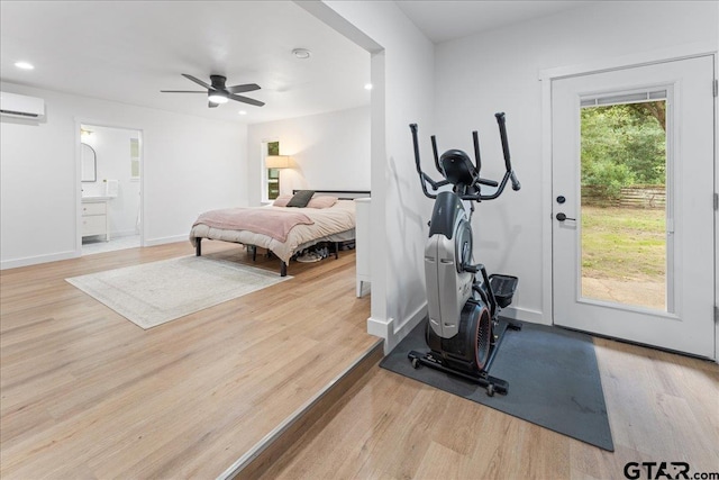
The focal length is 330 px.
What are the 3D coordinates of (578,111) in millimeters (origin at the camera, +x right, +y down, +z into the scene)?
(1624, -952, 2469)

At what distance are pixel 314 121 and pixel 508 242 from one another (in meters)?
4.92

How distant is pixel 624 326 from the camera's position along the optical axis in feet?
7.87

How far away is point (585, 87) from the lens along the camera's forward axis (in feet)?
7.95

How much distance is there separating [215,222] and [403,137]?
3.29 meters

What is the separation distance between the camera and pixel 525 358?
7.23 feet

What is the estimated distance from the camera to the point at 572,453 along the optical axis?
1.44 metres

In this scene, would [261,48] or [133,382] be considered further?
[261,48]

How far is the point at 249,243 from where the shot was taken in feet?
14.0

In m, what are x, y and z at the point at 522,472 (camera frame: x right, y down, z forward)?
(0.66, 0.94, 1.34)

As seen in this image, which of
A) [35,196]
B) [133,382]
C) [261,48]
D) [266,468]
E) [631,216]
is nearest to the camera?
[266,468]

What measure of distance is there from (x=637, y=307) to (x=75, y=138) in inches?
278

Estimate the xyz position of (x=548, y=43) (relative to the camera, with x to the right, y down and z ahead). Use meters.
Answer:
(1.43, -1.49, 2.52)

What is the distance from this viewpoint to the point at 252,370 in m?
1.98

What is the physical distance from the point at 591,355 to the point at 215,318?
2797 mm

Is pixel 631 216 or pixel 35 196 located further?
pixel 35 196

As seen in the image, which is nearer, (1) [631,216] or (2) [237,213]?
(1) [631,216]

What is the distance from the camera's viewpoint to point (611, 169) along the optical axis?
2408 mm

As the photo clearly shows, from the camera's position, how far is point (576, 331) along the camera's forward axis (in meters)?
2.57

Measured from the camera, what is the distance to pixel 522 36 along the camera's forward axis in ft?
8.54

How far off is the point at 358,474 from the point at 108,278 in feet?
12.9

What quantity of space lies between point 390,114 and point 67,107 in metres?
5.33

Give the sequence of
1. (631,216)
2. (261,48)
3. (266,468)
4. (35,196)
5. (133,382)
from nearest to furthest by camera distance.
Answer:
(266,468)
(133,382)
(631,216)
(261,48)
(35,196)
